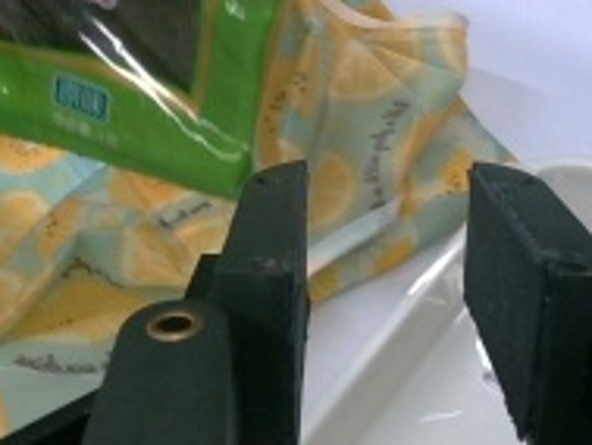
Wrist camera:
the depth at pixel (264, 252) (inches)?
About 3.1 inches
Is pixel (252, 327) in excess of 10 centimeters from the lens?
No
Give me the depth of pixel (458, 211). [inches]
About 10.0 inches
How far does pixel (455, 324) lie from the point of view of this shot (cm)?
About 23.7 centimeters
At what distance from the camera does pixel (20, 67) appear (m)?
About 0.150 meters
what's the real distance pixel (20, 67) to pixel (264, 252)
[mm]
About 98 millimeters
